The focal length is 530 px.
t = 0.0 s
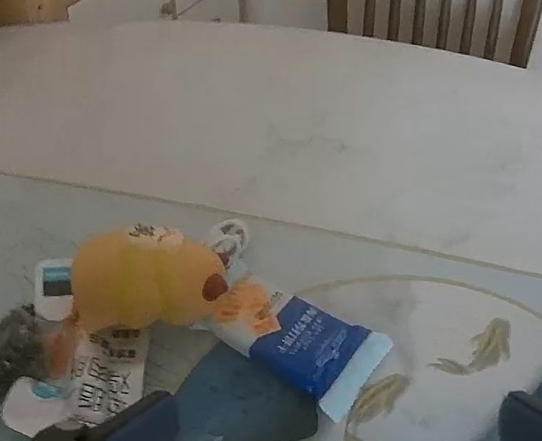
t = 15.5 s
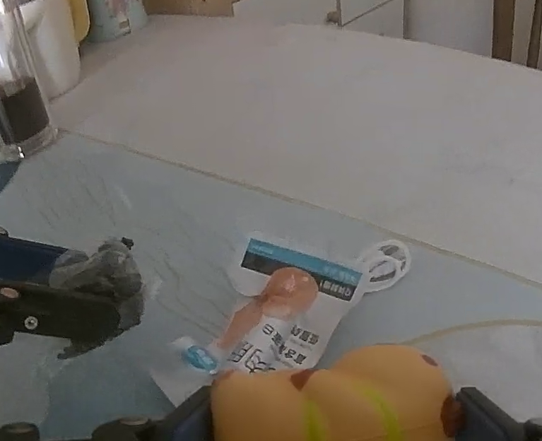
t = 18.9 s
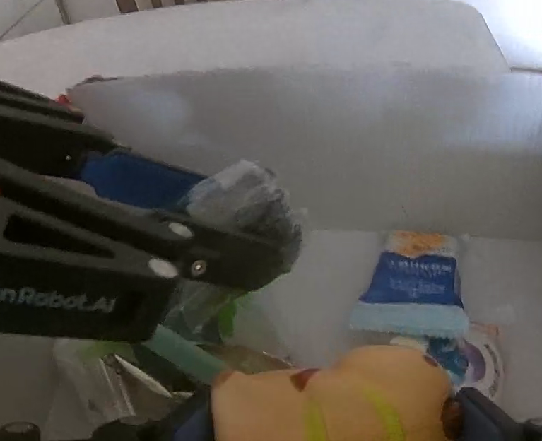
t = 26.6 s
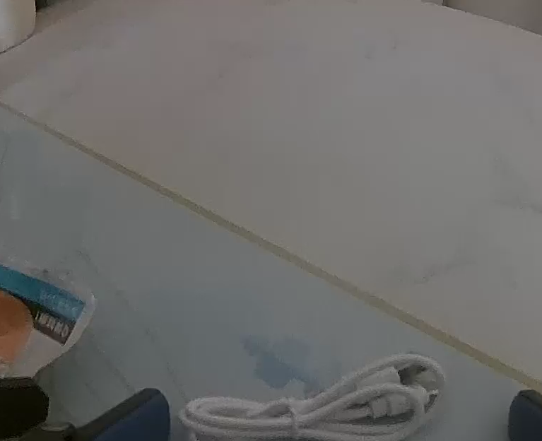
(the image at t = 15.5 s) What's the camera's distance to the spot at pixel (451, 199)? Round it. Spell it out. thirty-three centimetres
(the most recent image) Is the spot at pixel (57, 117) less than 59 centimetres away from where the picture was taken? yes
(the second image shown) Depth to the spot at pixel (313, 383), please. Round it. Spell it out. twelve centimetres
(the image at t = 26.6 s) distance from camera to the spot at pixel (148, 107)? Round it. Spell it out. thirty centimetres
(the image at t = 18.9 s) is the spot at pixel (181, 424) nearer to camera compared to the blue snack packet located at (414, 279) yes
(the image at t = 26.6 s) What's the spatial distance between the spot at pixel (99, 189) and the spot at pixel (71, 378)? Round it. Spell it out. ten centimetres
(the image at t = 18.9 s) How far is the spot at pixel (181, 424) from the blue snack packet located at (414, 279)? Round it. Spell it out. fifteen centimetres
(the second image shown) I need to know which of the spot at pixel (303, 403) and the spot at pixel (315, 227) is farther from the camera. the spot at pixel (315, 227)
